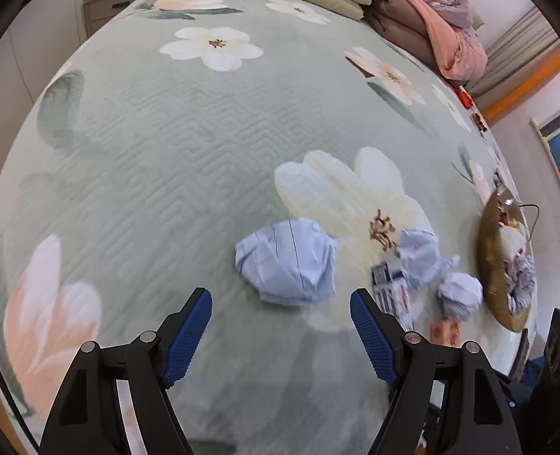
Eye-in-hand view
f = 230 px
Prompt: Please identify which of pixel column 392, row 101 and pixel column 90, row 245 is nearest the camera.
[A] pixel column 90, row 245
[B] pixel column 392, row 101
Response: A

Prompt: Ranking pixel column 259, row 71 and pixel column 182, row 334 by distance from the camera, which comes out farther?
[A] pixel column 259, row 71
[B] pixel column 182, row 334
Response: A

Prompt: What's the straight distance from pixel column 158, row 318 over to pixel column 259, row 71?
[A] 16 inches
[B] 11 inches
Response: B

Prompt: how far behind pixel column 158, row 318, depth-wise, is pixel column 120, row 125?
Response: 1 inch

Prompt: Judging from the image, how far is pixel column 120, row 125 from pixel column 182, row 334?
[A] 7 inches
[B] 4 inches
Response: A

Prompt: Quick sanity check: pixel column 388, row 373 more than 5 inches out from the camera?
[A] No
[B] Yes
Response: A

